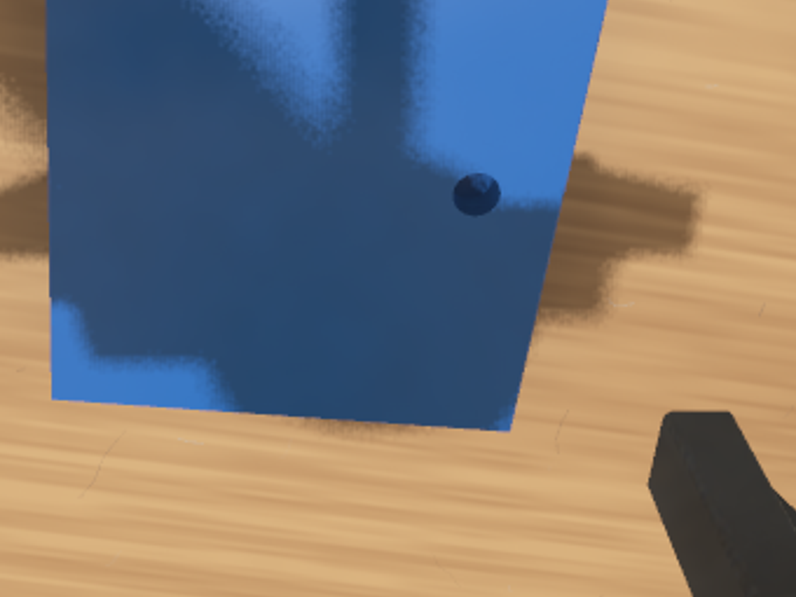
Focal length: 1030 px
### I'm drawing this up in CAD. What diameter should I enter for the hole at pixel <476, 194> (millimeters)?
approx. 9 millimetres

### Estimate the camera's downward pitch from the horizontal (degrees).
approx. 58 deg

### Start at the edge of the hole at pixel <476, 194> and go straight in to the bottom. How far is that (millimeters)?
approx. 8 millimetres

